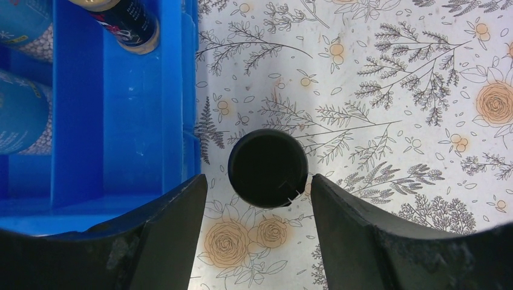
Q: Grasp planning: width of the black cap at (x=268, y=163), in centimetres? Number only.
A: 4.0
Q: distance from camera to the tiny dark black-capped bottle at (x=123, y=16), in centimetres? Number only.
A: 18.1
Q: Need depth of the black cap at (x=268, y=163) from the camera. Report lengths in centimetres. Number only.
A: 13.2
